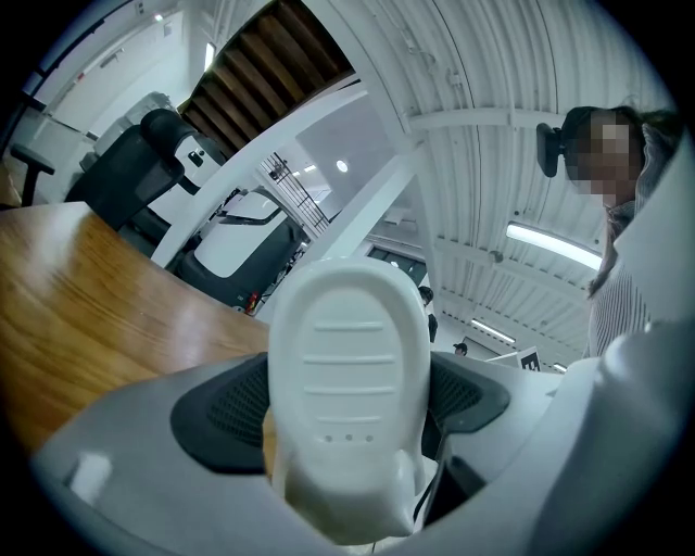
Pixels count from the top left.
**distance from pixel (442, 265) to pixel (447, 177)? Answer in feet. Round it. Just the number.**
7

**Report the depth difference of pixel (442, 265) with respect to pixel (386, 192). Answer in feet. Round it. Just the number.**
6

**Distance of pixel (454, 212) relative to pixel (196, 263)? Answer in feet. Round it. Just the number.**
10

